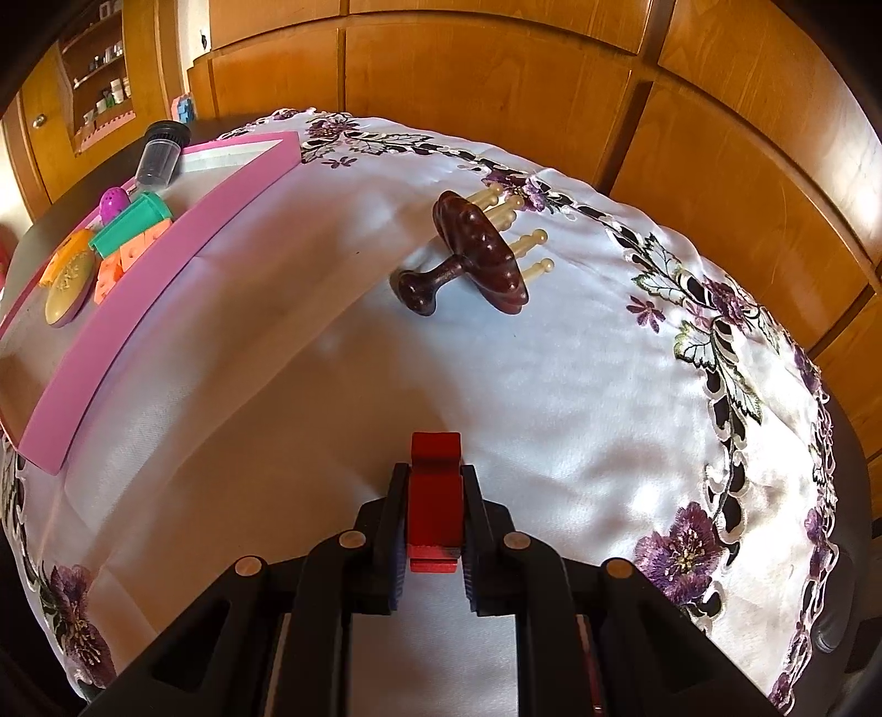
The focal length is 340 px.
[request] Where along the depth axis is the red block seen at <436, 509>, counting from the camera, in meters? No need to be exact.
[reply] 0.09 m.
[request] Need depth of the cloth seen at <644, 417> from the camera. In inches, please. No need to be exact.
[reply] 6 in.
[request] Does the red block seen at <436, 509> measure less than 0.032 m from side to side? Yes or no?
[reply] Yes.
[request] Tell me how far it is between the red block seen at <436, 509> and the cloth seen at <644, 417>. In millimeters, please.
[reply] 119 mm.
